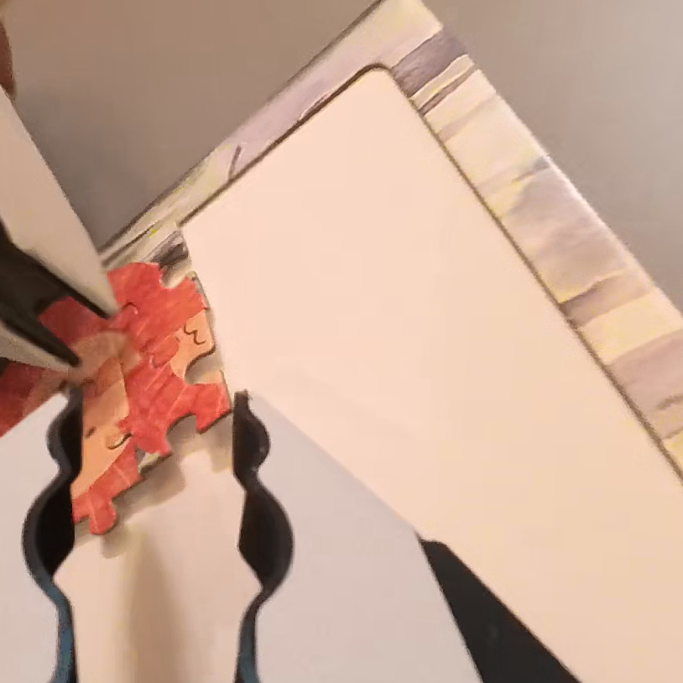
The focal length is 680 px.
Would point (185, 204) be farther from the viewpoint than point (90, 8)?
=> Nope.
Is point (377, 156) in front of point (508, 501), as seen from the camera?
=> Nope.
camera to point (553, 273) distance pls
=> Approximately 0.144 meters.
Depth reading at point (227, 578)?
=> Approximately 0.144 meters.
Judging from the image, how far is point (90, 8) from point (508, 501)?
=> Approximately 0.234 meters.
Between point (377, 156) and point (227, 578), what's the distance?
=> Approximately 0.103 meters.
